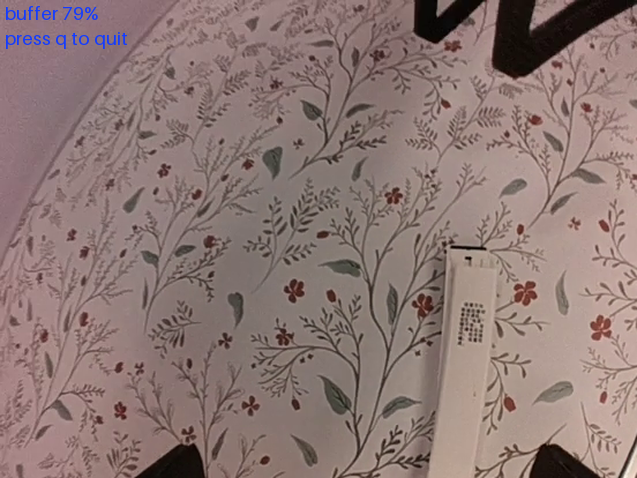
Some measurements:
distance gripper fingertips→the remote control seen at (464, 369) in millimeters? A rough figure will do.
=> roughly 149 mm
